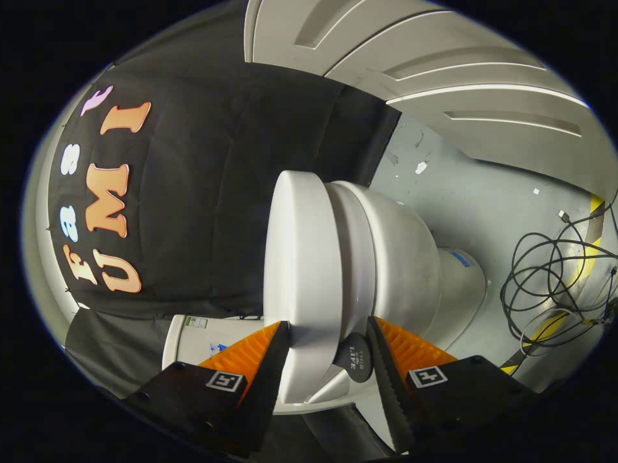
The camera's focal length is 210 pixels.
Operator: In this image, is the black cloth wall at [200, 192] over 1400 millimetres away from the camera? Answer yes or no.
Robot: no
Operator: distance from camera to point [219, 134]? A rough figure will do.
Robot: 690 millimetres
Operator: Does the seat at [356, 256] fall at a range of less than 200 millimetres from the camera? Answer yes or no.
Robot: yes
Operator: depth of the grey floor at [488, 206]
A rough figure will do.
Robot: 282 millimetres
Operator: How far is point [387, 334] from where the picture was taken? A rough figure will do.
Robot: 99 millimetres
